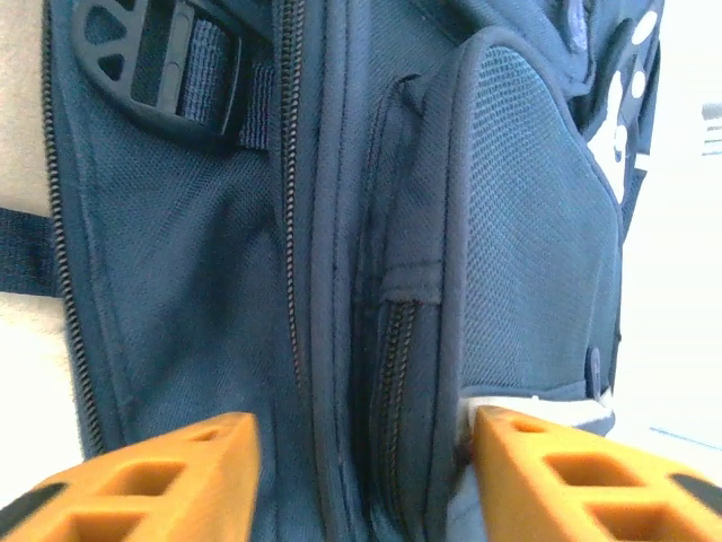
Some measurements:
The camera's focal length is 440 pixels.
Along the gripper's pointing direction, how far is the fingertip plane from the bag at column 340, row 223? Answer in centimeters. Digits only.
1.4
Distance from the end of the fingers to the zipper at column 392, row 373, please. Answer in centimeters. Digits only.
1.4
Find how much the bag is above or below the end effector axis, per the wrist camera. Answer in centimeters.
up: 4.1
